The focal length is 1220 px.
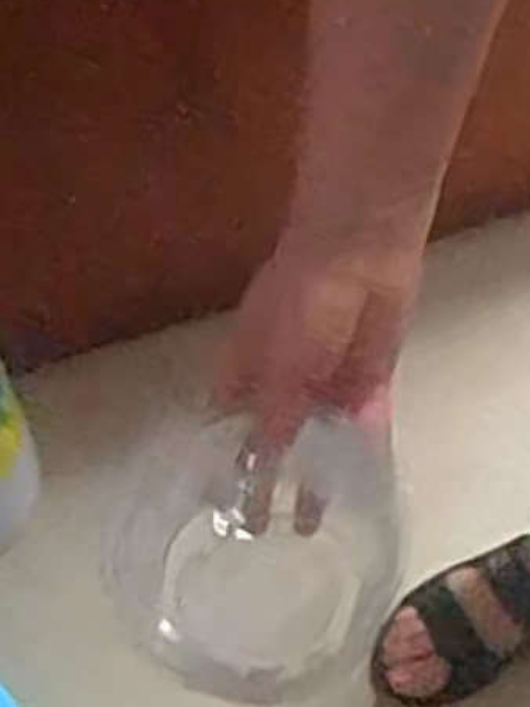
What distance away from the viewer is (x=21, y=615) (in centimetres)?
101.2

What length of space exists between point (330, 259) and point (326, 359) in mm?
44

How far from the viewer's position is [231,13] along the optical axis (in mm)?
1093

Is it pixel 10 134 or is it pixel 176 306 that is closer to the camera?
pixel 10 134

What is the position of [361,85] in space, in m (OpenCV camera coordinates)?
(0.037, -0.103, 0.493)

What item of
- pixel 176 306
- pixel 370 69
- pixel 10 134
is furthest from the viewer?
pixel 176 306

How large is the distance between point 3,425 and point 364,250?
20.28 inches

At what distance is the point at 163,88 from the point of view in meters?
1.07

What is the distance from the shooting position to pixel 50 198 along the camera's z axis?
3.417 ft

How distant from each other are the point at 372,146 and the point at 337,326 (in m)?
0.07

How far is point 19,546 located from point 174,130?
0.38m

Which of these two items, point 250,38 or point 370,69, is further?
point 250,38

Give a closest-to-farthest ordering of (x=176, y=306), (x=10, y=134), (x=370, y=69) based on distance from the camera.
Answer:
(x=370, y=69) < (x=10, y=134) < (x=176, y=306)

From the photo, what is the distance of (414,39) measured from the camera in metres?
0.47

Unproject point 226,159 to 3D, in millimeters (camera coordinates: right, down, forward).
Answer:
(-35, -170, 1108)

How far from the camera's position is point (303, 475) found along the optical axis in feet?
1.85

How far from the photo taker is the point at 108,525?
41.65 inches

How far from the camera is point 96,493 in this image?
41.84 inches

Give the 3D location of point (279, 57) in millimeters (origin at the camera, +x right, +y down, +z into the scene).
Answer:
(12, -258, 1117)

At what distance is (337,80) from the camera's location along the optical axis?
1.632 ft

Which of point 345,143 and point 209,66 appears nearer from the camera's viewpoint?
point 345,143

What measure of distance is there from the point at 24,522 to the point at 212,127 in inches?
15.09

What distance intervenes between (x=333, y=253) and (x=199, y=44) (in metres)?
0.62
